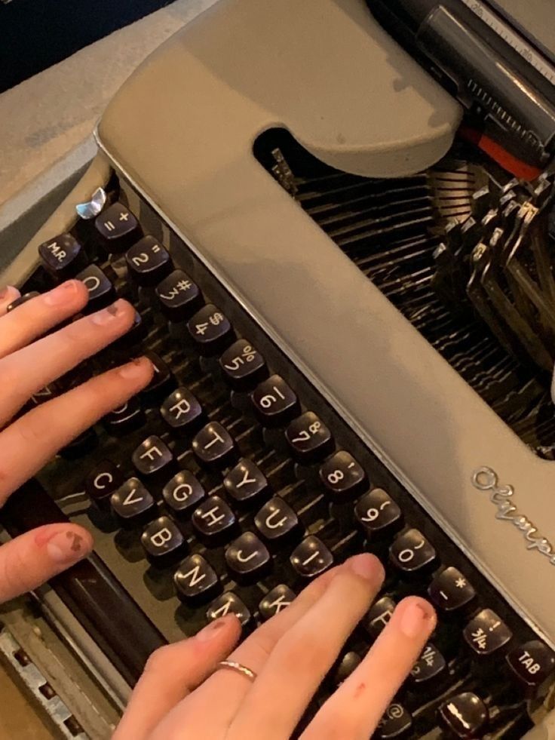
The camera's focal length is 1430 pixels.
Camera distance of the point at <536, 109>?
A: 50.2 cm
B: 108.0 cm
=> A
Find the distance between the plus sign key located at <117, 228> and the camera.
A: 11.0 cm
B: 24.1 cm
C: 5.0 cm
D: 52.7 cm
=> D
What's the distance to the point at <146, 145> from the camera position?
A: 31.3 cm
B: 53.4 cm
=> B
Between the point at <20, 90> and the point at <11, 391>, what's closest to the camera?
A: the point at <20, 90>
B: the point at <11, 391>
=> B
